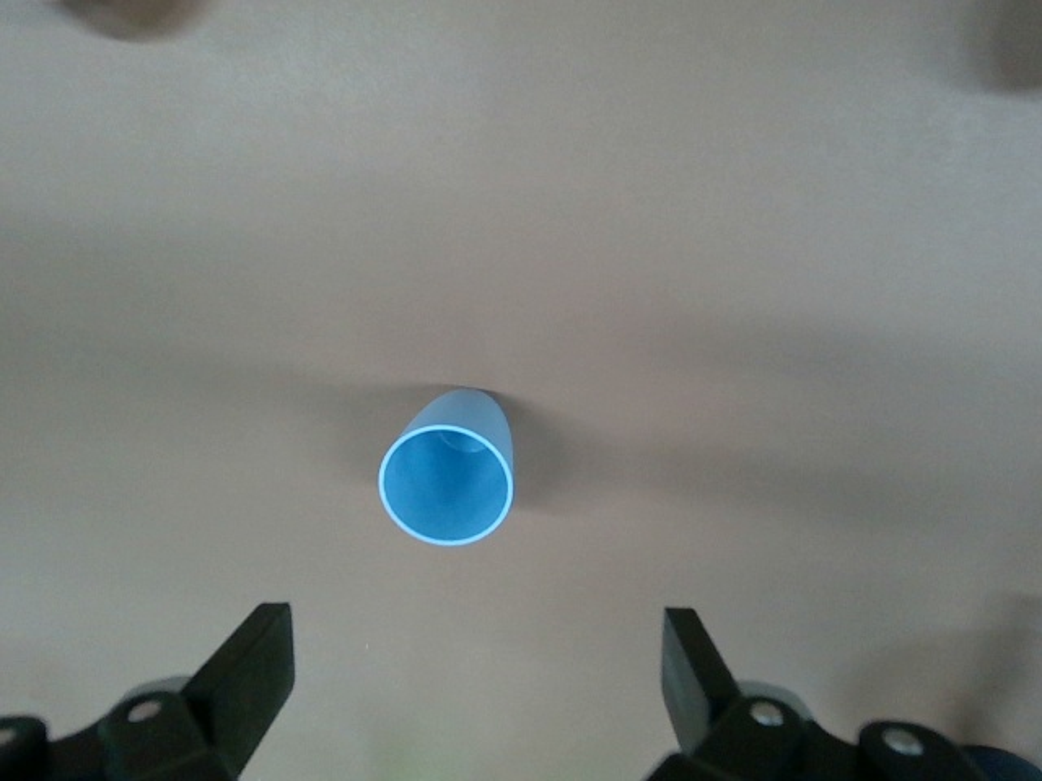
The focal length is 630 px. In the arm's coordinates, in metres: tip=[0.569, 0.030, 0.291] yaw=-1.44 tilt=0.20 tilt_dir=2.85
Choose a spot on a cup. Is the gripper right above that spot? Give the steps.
Cup: pixel (446, 472)
Spot straight below the gripper: (540, 354)
Offset right in the picture ≈ -0.065 m
Offset up in the picture ≈ -0.080 m
Picture right, in the arm's axes = (cos(yaw), sin(yaw)) = (cos(-1.44), sin(-1.44)) = (0.130, -0.991)
Picture up, in the arm's axes = (-sin(yaw), cos(yaw)) = (0.991, 0.130)
Move = offset right * picture right + offset up * picture up = -0.065 * (0.130, -0.991) + (-0.080) * (0.991, 0.130) = (-0.088, 0.054) m
New position = tip + move = (0.569, 0.030) + (-0.088, 0.054) = (0.481, 0.084) m
Distance to move = sqrt((-0.088)^2 + 0.054^2) = 0.103 m
Lined up (within 0.02 m)? 0.103 >= 0.02, so no
